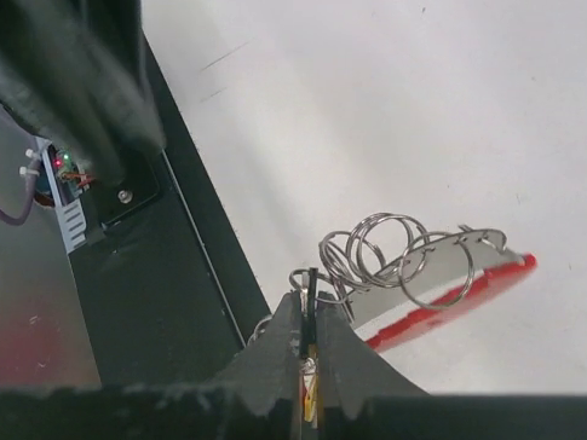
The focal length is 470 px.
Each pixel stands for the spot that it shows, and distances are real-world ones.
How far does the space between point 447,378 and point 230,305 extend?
0.190 m

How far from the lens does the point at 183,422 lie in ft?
0.104

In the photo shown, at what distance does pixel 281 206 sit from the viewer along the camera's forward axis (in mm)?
439

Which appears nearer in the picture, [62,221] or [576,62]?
[576,62]

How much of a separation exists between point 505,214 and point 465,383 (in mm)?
140

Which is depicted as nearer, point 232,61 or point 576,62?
point 576,62

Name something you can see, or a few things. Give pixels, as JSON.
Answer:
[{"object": "keyring", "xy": [392, 254]}, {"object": "pale tag", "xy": [435, 276]}]

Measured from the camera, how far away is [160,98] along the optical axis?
539 millimetres

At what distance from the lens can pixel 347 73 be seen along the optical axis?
0.478 m

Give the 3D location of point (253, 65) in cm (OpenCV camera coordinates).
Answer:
(-4.2, -16.5, 51.8)

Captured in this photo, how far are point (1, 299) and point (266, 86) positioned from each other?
1.138 ft

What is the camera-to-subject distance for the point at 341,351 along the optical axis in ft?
0.310

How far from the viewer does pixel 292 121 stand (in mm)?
474

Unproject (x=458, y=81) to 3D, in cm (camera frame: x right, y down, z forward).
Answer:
(15.3, -12.9, 43.9)

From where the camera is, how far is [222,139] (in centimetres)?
49.0

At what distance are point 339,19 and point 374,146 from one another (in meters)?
0.164

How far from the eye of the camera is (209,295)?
420 millimetres

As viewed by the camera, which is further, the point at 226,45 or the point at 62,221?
the point at 226,45
